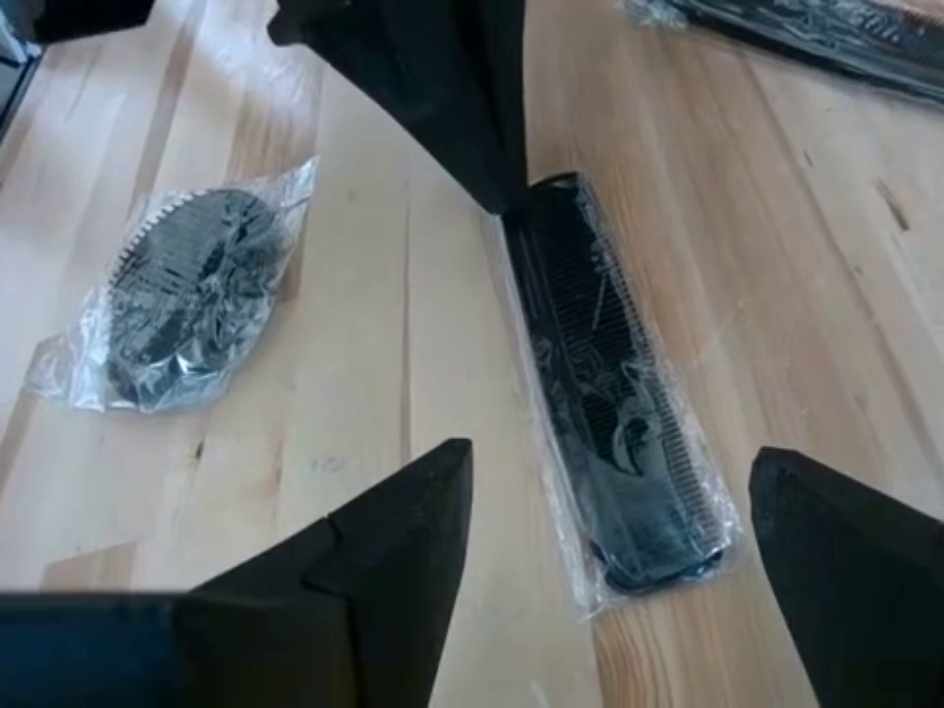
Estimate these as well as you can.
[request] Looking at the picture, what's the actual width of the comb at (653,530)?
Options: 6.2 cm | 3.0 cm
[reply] 3.0 cm
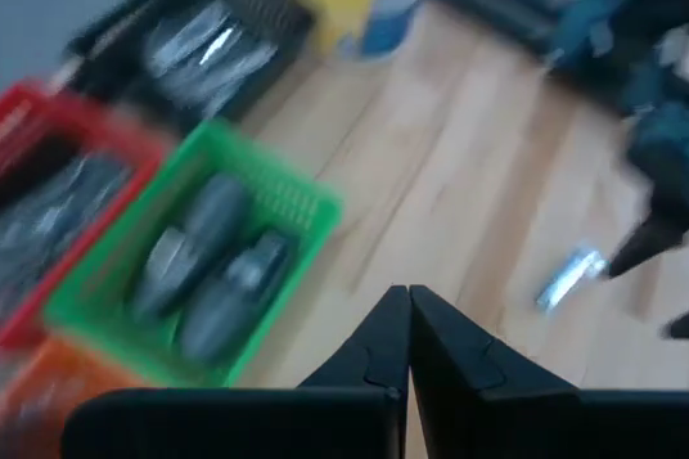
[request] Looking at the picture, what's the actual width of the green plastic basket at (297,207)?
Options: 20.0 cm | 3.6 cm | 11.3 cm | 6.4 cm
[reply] 11.3 cm
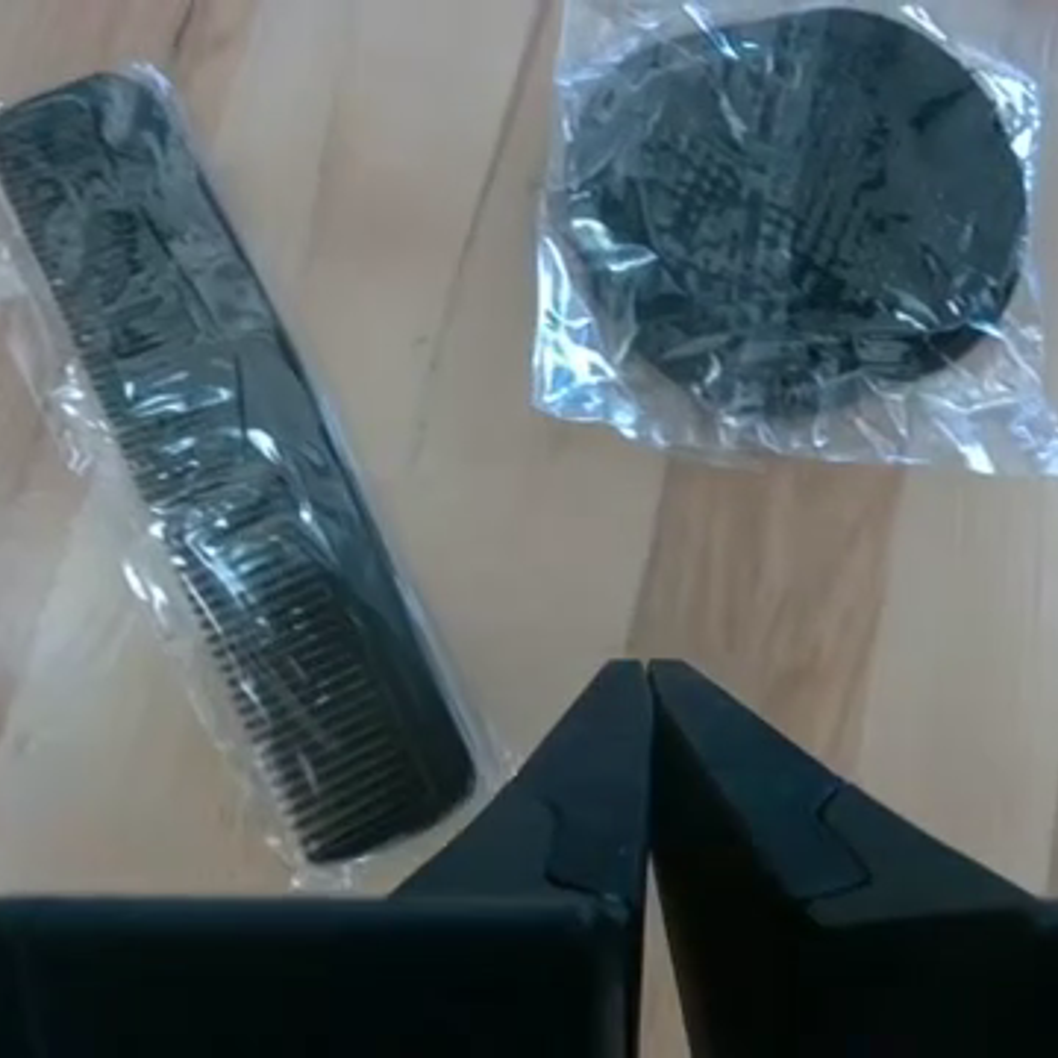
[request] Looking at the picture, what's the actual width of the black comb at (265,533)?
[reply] 2.9 cm
